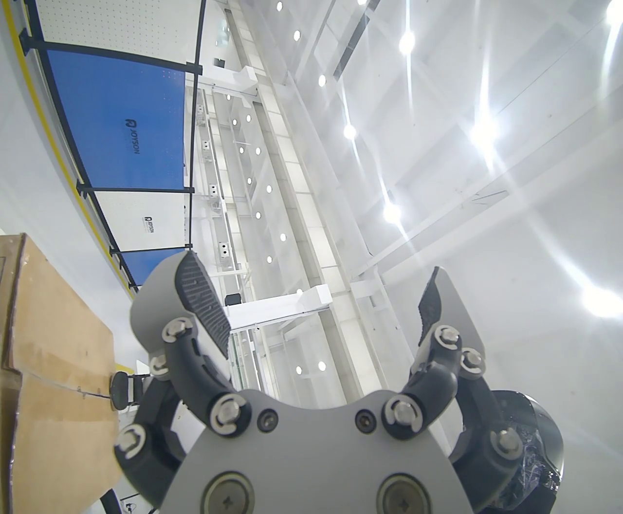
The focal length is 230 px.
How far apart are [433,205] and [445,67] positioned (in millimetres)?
2088

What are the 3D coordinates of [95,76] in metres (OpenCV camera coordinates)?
(-1.689, -1.365, 1.584)

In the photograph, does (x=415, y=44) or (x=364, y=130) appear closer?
(x=415, y=44)

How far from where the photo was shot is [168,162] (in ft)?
8.076

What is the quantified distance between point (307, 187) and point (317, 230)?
1.254 m

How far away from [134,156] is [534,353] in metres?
5.319

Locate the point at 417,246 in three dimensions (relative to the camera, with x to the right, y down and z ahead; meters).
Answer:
(1.820, -0.207, 4.262)

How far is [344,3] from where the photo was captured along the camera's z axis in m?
4.172

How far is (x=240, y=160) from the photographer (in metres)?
7.203

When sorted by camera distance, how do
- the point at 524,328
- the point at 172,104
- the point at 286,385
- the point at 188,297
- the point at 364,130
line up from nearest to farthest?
the point at 188,297
the point at 172,104
the point at 524,328
the point at 364,130
the point at 286,385

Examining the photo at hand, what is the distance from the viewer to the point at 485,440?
60 millimetres

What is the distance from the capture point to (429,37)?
3.385 meters

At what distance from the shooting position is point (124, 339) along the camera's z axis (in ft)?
11.815

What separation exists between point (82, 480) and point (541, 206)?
13.274 ft

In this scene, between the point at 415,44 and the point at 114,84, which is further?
the point at 415,44

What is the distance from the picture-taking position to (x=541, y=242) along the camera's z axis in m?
2.785

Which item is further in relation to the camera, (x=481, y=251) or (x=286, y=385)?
(x=286, y=385)

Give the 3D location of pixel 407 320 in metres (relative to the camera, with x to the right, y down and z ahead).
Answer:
(1.734, 1.239, 4.542)

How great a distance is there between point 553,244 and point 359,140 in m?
3.766

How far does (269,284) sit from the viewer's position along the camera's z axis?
683.2 cm

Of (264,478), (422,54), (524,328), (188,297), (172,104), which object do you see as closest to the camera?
(264,478)

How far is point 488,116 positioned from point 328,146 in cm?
337.0

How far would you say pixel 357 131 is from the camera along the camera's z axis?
4826 mm
